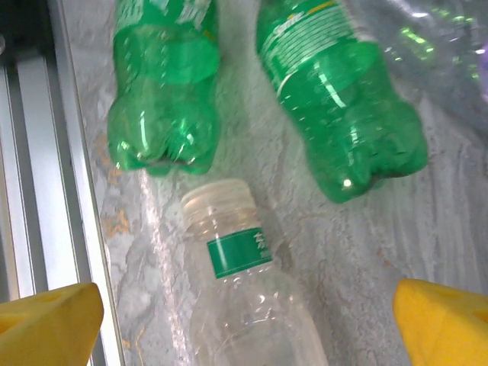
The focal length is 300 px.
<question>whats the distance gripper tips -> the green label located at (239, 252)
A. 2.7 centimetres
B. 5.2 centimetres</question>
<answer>B. 5.2 centimetres</answer>
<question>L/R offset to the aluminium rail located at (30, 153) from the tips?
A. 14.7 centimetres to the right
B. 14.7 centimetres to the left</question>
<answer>B. 14.7 centimetres to the left</answer>
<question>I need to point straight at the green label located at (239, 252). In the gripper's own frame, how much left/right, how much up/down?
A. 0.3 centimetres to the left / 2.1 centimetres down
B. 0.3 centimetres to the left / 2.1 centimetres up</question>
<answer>A. 0.3 centimetres to the left / 2.1 centimetres down</answer>
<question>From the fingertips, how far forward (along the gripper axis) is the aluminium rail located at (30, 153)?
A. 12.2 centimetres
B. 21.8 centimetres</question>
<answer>A. 12.2 centimetres</answer>
